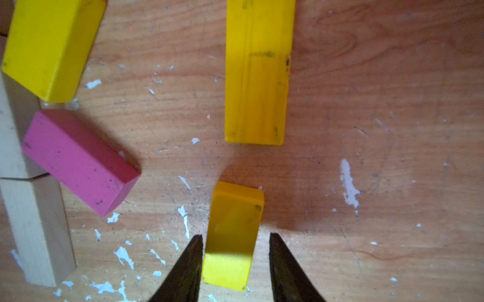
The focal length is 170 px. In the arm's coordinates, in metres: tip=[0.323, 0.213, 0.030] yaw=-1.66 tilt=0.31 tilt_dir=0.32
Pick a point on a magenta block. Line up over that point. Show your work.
Magenta block: pixel (78, 161)
Going straight down, the gripper lands at: (238, 243)
Gap right in the picture ≈ -0.092 m
Gap up in the picture ≈ 0.041 m
Picture right, in the arm's axes = (cos(yaw), sin(yaw)) = (cos(-1.66), sin(-1.66)) = (-0.089, -0.996)
Picture up, in the arm's axes = (-sin(yaw), cos(yaw)) = (0.996, -0.089)
Move = gap right × picture right + gap up × picture up = -0.092 × (-0.089, -0.996) + 0.041 × (0.996, -0.089) = (0.049, 0.088) m
Goal = tip + move = (0.323, 0.213) + (0.049, 0.088) = (0.372, 0.301) m
Length of the move = √(0.049² + 0.088²) = 0.101 m
Already lined up (within 0.02 m)? 0.101 ≥ 0.02, so no
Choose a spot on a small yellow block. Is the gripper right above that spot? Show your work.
Small yellow block: pixel (236, 209)
Going straight down, the gripper lands at: (238, 243)
Gap right in the picture ≈ -0.002 m
Gap up in the picture ≈ 0.019 m
Picture right, in the arm's axes = (cos(yaw), sin(yaw)) = (cos(-1.66), sin(-1.66)) = (-0.089, -0.996)
Picture up, in the arm's axes = (-sin(yaw), cos(yaw)) = (0.996, -0.089)
Move = gap right × picture right + gap up × picture up = -0.002 × (-0.089, -0.996) + 0.019 × (0.996, -0.089) = (0.019, 0.000) m
Goal = tip + move = (0.323, 0.213) + (0.019, 0.000) = (0.342, 0.213) m
Length of the move = √(0.019² + 0.000²) = 0.019 m
Lined up (within 0.02 m)? 0.019 < 0.02, so yes
